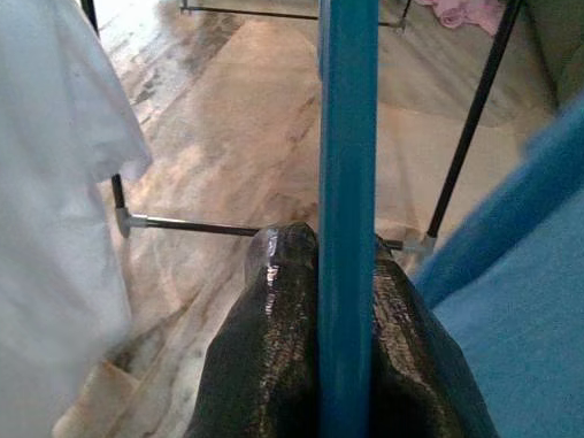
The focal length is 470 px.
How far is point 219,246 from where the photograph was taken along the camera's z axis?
0.910 m

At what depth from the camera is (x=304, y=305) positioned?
6.6 centimetres

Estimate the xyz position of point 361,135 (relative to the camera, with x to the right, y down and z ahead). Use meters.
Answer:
(0.009, -0.011, 0.064)

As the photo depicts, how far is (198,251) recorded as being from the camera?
0.897 meters

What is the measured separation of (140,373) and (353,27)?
798 millimetres

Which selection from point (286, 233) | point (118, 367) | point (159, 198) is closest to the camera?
point (286, 233)

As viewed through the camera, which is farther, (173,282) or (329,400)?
(173,282)

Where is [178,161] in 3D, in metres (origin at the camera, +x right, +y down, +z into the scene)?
(-0.278, -0.141, 1.130)

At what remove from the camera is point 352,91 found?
65mm

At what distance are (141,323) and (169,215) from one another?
0.297 metres

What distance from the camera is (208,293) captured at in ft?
2.820

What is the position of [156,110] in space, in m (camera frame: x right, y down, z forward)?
(-0.359, -0.287, 1.218)

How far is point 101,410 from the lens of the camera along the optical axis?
716 millimetres

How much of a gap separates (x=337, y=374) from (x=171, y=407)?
2.510 ft

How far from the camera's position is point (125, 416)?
28.28 inches

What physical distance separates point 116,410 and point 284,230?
0.758 m

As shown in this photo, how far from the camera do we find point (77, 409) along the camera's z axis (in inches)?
28.18

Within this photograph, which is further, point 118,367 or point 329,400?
point 118,367

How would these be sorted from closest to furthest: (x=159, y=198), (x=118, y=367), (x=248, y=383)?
(x=248, y=383), (x=118, y=367), (x=159, y=198)

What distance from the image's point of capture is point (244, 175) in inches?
44.88

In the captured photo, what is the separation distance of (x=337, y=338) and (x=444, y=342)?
0.016m

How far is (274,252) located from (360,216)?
2.0 cm

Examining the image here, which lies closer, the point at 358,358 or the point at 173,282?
the point at 358,358
